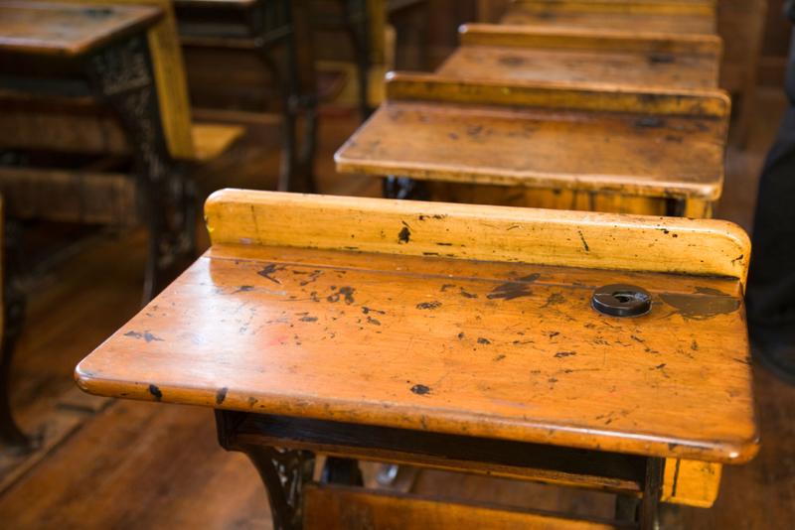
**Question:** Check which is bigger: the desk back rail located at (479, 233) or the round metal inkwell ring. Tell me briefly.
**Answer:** The desk back rail, at its longest.

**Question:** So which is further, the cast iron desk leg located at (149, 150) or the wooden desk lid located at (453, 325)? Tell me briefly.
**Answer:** The cast iron desk leg is further away.

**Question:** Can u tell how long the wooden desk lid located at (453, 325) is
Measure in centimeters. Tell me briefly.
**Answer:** About 61.7 centimetres, I think.

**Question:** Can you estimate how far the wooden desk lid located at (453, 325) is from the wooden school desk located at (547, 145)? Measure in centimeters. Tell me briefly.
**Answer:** I get 53.4 centimetres.

